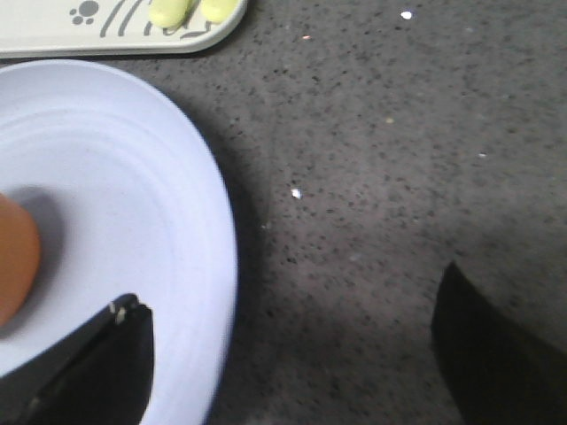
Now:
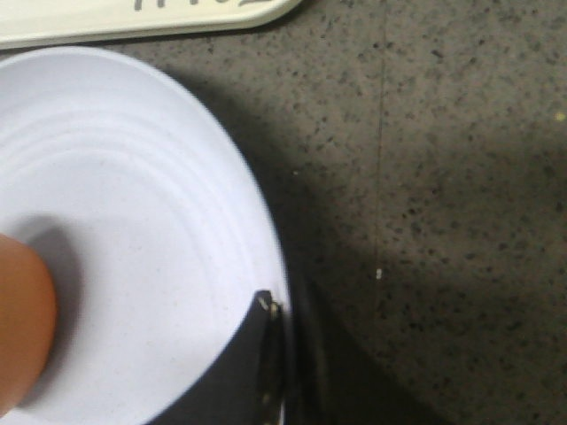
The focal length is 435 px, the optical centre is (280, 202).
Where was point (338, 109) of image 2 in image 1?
[247, 112]
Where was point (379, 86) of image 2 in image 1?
[276, 98]
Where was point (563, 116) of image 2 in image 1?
[391, 120]
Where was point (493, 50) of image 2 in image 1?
[351, 77]
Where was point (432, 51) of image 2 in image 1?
[313, 77]
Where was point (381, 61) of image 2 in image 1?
[278, 81]
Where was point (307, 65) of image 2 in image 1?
[227, 81]
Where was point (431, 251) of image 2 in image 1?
[304, 209]
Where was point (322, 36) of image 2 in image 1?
[239, 63]
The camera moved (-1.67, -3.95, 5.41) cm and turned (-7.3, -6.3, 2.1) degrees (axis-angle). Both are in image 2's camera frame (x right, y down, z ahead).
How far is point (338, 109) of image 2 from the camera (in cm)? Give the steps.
Match in image 1: (247, 112)
Lens distortion: small
Without the rotation = (247, 112) rotated by (7.3, 6.3, -2.1) degrees = (290, 53)
Shift in y = 53 - 109 = -56 px
Pixels from centre = 53 - 202 = -149 px
Depth = (focal length * move down - pixels from centre * move ahead) / shift = (435 * (-3.95) - (-149) * 5.41) / (-56) = (-1718.25 - (-806.09)) / (-56) = -912.16 / (-56) = 16.3 cm
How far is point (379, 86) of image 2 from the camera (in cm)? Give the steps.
Match in image 1: (276, 98)
Lens distortion: small
Without the rotation = (276, 98) rotated by (7.3, 6.3, -2.1) degrees = (320, 36)
Shift in x = 320 - 379 = -59 px
Pixels from centre = 320 - 280 = 40 px
Depth = (focal length * move right - pixels from centre * move ahead) / shift = (435 * (-1.67) - 40 * 5.41) / (-59) = (-726.45 - 216.4) / (-59) = -942.85 / (-59) = 16.0 cm
